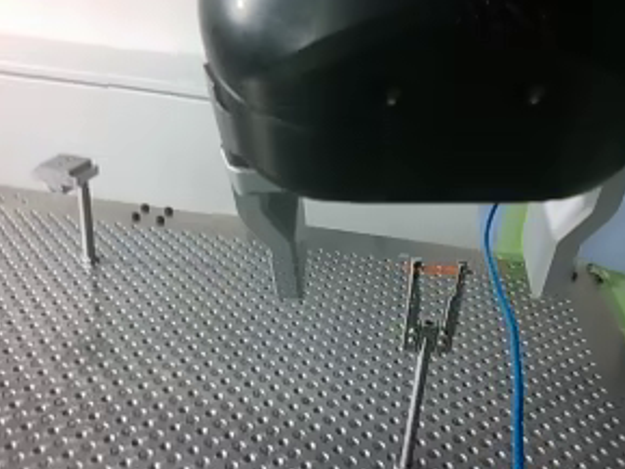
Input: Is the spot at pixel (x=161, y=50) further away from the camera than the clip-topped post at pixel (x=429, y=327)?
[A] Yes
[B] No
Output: A
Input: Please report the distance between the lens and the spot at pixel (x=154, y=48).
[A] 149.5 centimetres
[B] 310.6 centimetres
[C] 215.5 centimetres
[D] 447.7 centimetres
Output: A
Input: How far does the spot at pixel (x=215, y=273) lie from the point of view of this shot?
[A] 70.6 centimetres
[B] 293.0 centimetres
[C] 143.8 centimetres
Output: A
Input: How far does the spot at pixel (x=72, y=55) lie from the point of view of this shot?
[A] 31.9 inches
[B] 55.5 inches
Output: B
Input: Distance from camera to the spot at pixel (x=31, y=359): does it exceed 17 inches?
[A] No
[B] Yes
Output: B
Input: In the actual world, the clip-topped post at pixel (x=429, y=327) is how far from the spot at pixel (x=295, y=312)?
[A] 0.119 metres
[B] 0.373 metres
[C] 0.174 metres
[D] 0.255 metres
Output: D
